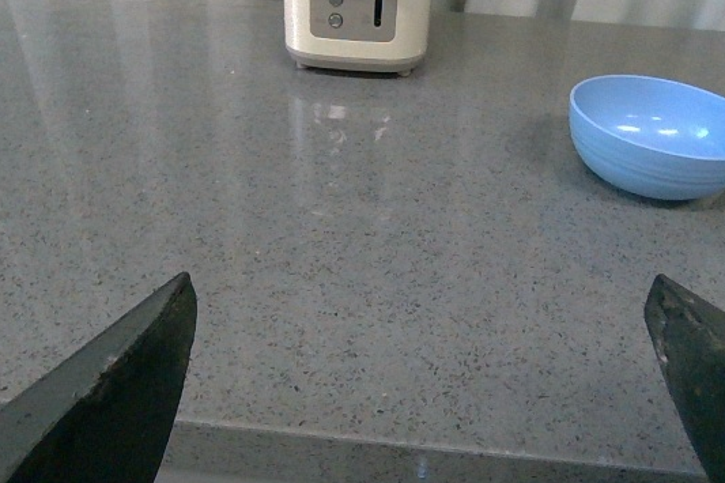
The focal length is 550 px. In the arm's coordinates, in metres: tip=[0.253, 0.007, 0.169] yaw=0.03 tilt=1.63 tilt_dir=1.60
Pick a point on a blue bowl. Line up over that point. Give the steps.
Blue bowl: at (661, 138)
Spot straight below the gripper: below the picture
Error right in the picture ≈ 0.243 m
Error up in the picture ≈ 0.331 m
Picture right, in the arm's axes = (cos(yaw), sin(yaw)) = (cos(0.03), sin(0.03)) = (1.000, 0.030)
Picture up, in the arm's axes = (-sin(yaw), cos(yaw)) = (-0.030, 1.000)
Move = error right × picture right + error up × picture up = 0.243 × (1.000, 0.030) + 0.331 × (-0.030, 1.000) = (0.233, 0.338) m
New position = tip + move = (0.253, 0.007) + (0.233, 0.338) = (0.486, 0.345) m
Distance to move = √(0.233² + 0.338²) = 0.411 m
Already lined up (within 0.02 m)? 0.411 ≥ 0.02, so no
